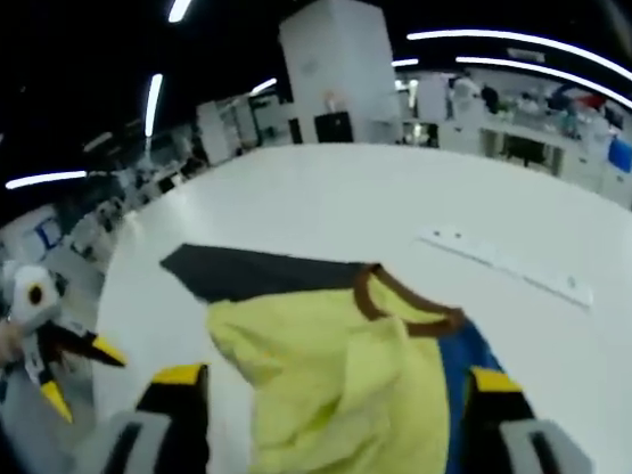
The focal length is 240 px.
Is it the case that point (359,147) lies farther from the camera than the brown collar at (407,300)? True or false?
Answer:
true
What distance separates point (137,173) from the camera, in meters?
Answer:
about 4.320 meters
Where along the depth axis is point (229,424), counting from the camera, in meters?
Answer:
about 0.163 meters
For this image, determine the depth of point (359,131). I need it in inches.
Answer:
about 97.7 inches
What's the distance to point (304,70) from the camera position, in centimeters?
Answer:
about 245.8 centimeters
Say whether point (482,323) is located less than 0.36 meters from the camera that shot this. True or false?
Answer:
true
